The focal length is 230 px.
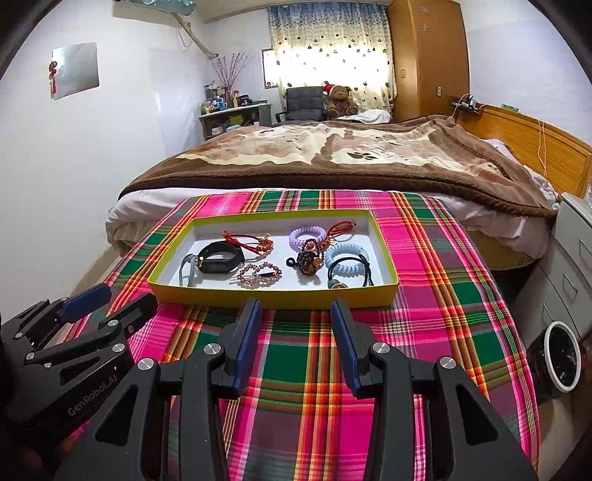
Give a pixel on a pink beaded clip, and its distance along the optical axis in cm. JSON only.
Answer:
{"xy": [259, 275], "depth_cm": 26.6}

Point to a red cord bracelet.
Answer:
[248,241]

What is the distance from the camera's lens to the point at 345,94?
2.059 meters

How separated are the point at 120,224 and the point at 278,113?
2.194 meters

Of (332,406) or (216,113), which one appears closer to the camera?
(332,406)

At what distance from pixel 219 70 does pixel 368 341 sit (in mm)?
3123

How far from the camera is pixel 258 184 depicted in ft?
2.004

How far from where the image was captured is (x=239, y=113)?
225.0 centimetres

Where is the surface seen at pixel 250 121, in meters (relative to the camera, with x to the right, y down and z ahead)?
(-0.507, -1.467, 2.299)

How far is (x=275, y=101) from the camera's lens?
7.559 ft

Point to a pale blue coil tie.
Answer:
(346, 255)

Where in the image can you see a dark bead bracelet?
(310, 261)

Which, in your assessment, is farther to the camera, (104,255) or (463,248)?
(104,255)

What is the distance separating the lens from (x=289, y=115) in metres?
2.256

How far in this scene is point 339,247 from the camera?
291mm

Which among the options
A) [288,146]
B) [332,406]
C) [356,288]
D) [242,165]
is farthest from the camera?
[288,146]

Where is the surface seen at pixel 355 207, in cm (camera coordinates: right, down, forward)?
(10.8, -7.2, 38.9)

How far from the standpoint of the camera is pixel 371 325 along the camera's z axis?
0.206 meters

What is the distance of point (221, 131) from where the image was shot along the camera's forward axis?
2.274 metres

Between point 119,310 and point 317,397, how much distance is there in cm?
15.8

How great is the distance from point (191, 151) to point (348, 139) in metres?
0.846

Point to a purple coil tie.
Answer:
[308,235]

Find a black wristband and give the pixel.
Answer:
[218,257]
